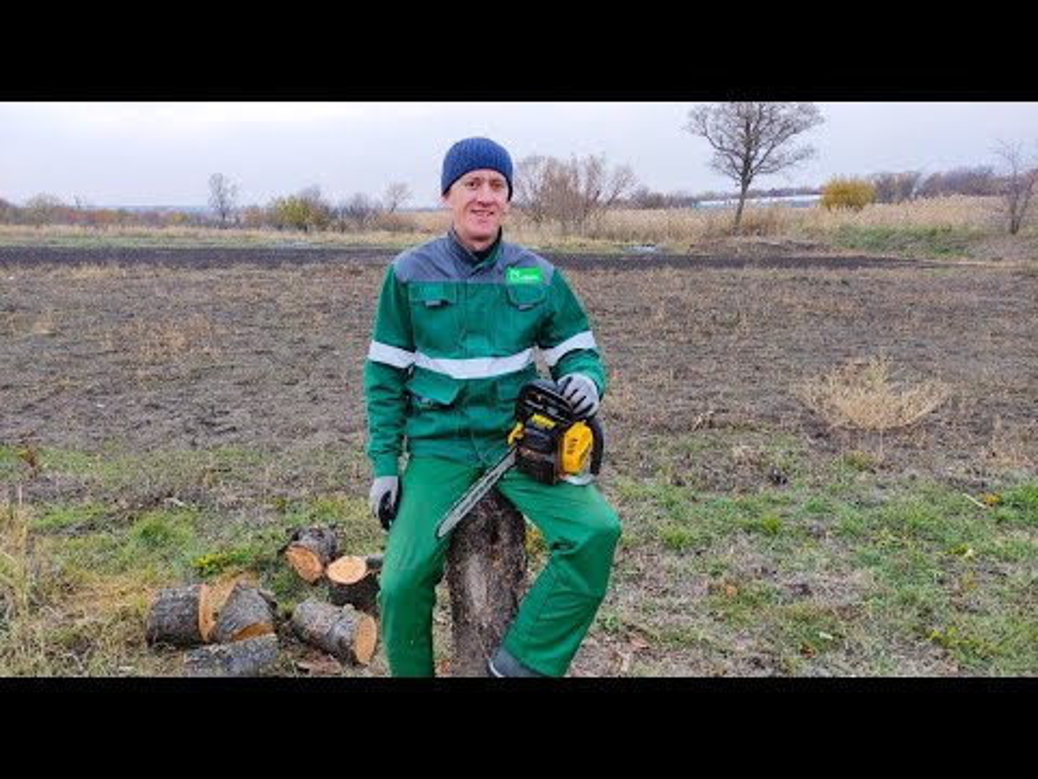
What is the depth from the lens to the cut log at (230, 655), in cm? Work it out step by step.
Edge pixels: (182, 669), (280, 652)
Actual size parallel to the image plane: about 40.9 cm
Apparent size = sqrt((280 - 182)^2 + (669 - 652)^2) = 99 px
Focal length: about 800 px
Distance from the camera = focal length * actual size / apparent size = 800 * 40.9 / 99 = 330.5 cm
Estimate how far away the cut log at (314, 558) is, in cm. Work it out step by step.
Edge pixels: (312, 526), (312, 583)
Actual size parallel to the image plane: about 30.0 cm
Apparent size = 583 - 526 = 57 px
Distance from the camera = focal length * actual size / apparent size = 800 * 30.0 / 57 = 421.1 cm
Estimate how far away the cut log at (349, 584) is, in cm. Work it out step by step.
Edge pixels: (371, 554), (371, 613)
Actual size parallel to the image plane: about 29.2 cm
Apparent size = 613 - 554 = 59 px
Distance from the camera = focal length * actual size / apparent size = 800 * 29.2 / 59 = 395.9 cm
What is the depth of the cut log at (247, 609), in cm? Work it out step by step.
Edge pixels: (213, 622), (275, 621)
Actual size parallel to the image plane: about 27.5 cm
Apparent size = sqrt((275 - 213)^2 + (622 - 621)^2) = 62 px
Distance from the camera = focal length * actual size / apparent size = 800 * 27.5 / 62 = 354.8 cm
